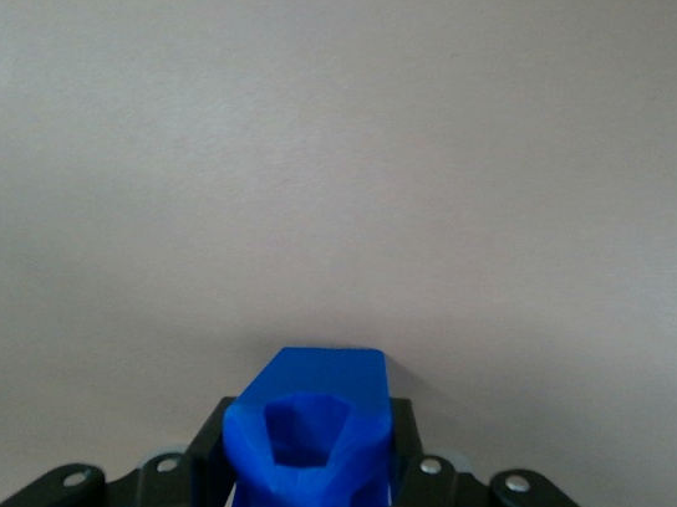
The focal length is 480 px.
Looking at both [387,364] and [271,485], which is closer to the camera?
[271,485]

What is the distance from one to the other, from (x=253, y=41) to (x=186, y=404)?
0.167m

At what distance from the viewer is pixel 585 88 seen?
20.0 cm

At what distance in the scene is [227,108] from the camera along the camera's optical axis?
21.6 cm

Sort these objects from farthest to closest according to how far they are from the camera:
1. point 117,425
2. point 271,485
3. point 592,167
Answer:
1. point 117,425
2. point 592,167
3. point 271,485

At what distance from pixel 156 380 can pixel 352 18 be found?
0.186 meters

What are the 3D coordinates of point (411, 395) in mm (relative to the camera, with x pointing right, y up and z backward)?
(32, -62, -209)

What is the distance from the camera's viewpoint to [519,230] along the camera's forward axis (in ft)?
0.669

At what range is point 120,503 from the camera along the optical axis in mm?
101

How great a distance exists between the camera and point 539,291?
0.667 feet

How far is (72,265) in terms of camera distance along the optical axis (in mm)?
223

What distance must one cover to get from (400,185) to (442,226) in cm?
2.6

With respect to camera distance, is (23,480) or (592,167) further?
(23,480)

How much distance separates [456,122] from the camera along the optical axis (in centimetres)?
20.6

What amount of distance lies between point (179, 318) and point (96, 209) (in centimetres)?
6.4

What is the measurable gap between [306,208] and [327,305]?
4.4 centimetres

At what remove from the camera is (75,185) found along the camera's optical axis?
8.77 inches

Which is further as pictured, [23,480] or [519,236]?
[23,480]

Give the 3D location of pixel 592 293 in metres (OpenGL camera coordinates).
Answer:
(0.109, -0.017, -0.201)

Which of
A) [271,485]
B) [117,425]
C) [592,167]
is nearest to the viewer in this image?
[271,485]

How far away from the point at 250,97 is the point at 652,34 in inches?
6.90

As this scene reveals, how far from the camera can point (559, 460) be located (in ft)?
0.667

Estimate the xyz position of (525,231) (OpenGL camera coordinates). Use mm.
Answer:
(81, 9, -204)
